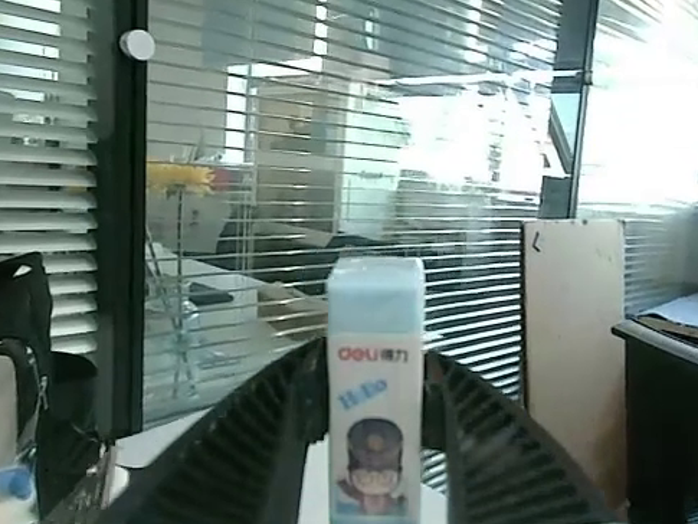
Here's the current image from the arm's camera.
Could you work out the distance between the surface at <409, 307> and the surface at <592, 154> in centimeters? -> 132.8 cm
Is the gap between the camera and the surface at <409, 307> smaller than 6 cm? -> no
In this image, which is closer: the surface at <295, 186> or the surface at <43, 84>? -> the surface at <43, 84>
